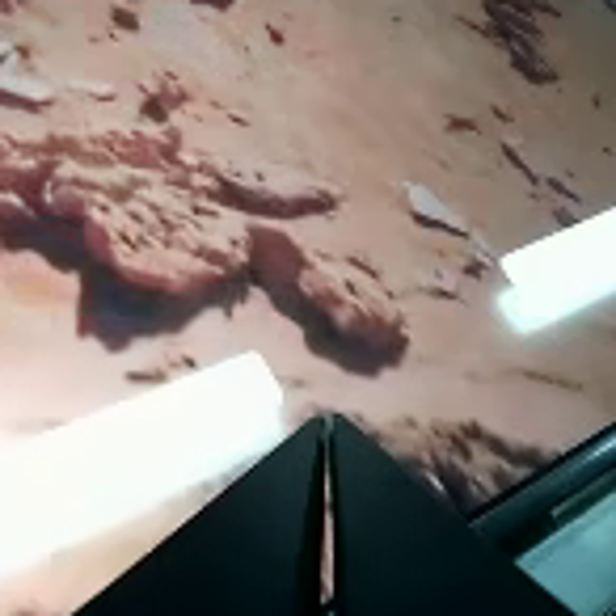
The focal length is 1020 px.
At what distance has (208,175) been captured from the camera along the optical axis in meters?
0.484

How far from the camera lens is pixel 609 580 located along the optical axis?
1.465 ft

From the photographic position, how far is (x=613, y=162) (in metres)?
0.627

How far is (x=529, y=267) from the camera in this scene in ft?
1.791

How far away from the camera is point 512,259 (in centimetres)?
54.4

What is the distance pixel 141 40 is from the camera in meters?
0.506

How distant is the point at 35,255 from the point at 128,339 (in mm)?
52

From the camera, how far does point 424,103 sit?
1.886ft

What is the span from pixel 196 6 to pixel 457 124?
16.1cm

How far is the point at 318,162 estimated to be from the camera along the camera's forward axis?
51.9 centimetres

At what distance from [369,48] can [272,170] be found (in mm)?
122

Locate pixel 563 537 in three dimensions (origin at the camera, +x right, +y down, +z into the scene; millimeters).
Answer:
(114, 102, 450)

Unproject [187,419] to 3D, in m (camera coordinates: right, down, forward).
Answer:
(-0.049, 0.045, 0.413)

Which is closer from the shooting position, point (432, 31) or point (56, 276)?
point (56, 276)

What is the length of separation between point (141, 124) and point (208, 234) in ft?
0.210

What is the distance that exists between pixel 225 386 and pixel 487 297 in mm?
164

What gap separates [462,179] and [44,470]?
11.40 inches

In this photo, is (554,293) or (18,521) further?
(554,293)

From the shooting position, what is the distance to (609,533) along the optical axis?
1.512 ft

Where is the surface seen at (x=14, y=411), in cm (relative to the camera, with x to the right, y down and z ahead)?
(-11.0, 3.9, 38.4)

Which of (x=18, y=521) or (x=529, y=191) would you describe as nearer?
(x=18, y=521)
